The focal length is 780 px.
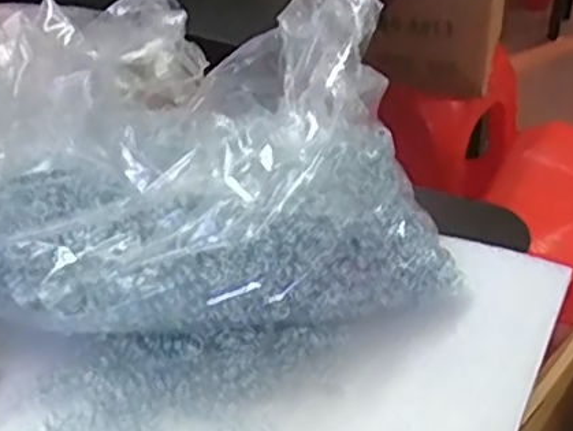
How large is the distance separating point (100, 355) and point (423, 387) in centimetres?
14.7

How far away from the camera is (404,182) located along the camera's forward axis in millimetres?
389

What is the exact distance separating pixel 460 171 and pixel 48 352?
33.11 inches

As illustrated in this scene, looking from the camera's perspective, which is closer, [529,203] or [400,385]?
[400,385]

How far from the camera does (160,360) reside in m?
0.36

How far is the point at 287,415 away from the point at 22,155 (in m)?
0.17

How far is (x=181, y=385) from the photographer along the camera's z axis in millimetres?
349

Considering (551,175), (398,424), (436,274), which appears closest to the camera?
(398,424)

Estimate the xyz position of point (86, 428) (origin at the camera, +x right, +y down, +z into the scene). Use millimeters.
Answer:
(-84, 91, 338)

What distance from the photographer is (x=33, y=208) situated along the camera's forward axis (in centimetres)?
37.3

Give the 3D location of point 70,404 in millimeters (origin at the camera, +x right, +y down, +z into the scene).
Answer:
(-93, 83, 349)

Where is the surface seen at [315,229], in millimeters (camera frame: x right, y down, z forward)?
(13, 6, 348)

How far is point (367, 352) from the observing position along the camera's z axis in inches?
14.12

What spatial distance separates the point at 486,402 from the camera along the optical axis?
340mm

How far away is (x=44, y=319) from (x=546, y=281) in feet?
0.79

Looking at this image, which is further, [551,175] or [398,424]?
[551,175]

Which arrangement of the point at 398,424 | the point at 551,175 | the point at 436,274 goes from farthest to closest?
the point at 551,175
the point at 436,274
the point at 398,424

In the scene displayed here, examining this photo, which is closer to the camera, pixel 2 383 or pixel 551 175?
pixel 2 383

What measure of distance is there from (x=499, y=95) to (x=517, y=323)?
86.6cm

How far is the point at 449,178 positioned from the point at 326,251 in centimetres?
81.0

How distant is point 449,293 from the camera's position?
1.249ft

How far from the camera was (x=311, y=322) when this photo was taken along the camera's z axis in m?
0.36

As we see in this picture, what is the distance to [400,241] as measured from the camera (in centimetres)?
36.1
